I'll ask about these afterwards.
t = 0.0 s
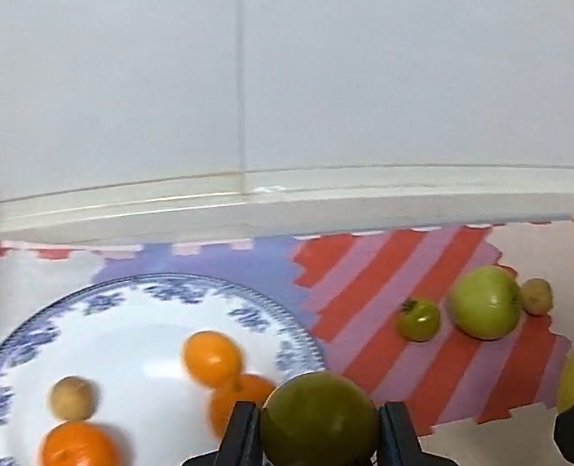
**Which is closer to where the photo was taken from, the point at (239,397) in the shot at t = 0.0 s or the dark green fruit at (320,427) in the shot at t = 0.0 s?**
dark green fruit at (320,427) in the shot at t = 0.0 s

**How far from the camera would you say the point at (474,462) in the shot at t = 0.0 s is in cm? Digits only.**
23.6

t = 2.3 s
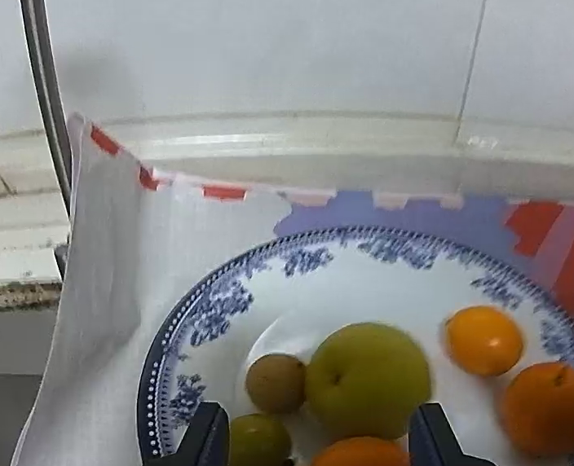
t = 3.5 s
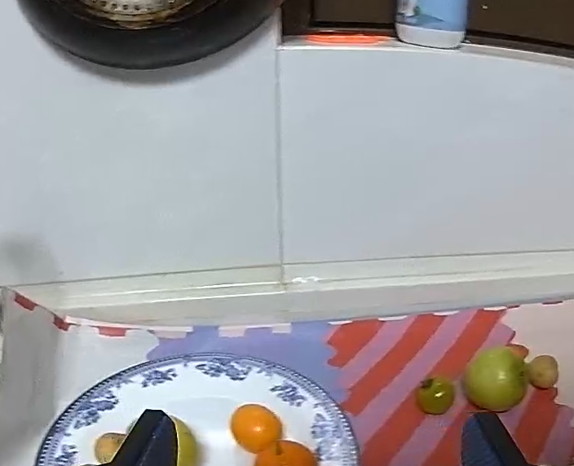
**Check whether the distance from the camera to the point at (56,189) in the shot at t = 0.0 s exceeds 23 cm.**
yes

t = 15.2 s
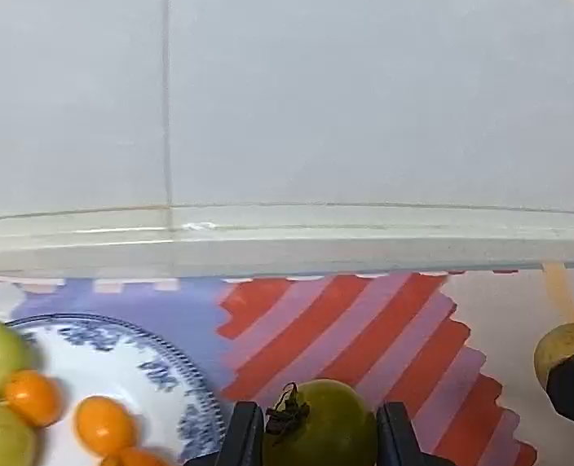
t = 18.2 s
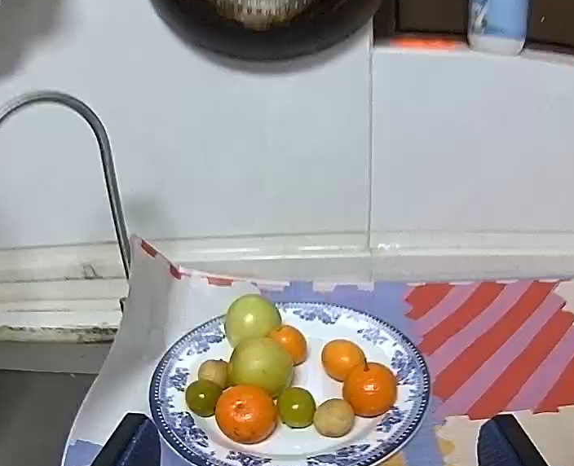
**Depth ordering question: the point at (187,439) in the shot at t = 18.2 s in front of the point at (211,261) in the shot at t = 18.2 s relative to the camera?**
yes

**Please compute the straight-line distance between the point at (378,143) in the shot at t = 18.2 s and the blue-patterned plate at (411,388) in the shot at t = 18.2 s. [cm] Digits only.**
23.2

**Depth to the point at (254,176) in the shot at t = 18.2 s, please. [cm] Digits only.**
49.2

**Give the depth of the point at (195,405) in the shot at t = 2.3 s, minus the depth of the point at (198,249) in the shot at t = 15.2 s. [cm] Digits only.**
-15.6

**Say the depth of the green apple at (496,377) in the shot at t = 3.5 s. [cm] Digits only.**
32.4

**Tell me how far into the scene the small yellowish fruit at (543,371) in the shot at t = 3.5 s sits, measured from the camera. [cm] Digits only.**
35.1

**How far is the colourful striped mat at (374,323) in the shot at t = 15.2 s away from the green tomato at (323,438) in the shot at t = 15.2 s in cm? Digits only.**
25.3

